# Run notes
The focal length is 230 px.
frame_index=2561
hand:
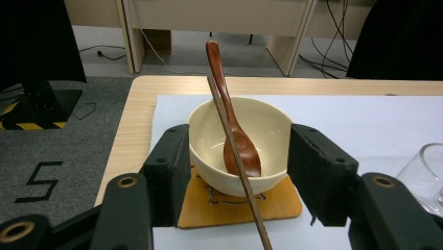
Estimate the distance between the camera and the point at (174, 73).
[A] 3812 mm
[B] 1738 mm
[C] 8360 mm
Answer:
[B]
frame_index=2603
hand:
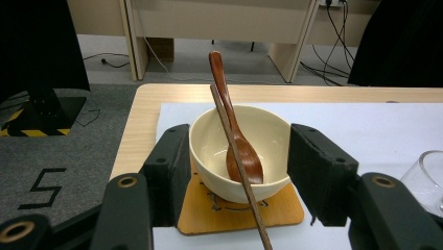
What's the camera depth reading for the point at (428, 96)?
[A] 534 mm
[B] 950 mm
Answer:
[A]
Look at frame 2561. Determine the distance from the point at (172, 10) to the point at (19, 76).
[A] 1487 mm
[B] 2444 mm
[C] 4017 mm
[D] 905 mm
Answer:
[D]
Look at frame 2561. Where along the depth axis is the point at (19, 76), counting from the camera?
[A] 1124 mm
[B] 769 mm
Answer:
[A]
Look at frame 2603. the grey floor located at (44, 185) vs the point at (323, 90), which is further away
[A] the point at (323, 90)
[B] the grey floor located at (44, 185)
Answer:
[B]
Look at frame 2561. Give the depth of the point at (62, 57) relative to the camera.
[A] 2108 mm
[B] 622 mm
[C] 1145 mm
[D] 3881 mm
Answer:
[C]
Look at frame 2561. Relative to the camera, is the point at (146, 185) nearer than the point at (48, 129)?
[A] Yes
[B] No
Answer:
[A]
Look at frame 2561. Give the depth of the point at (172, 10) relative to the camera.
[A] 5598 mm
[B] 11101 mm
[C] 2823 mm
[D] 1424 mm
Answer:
[D]
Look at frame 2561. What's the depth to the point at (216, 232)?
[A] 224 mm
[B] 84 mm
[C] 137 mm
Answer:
[A]
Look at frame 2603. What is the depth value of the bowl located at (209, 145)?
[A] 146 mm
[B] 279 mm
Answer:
[B]
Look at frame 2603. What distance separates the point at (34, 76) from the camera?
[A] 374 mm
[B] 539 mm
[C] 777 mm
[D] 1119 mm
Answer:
[D]
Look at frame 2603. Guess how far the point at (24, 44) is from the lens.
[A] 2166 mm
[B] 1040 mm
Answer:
[B]
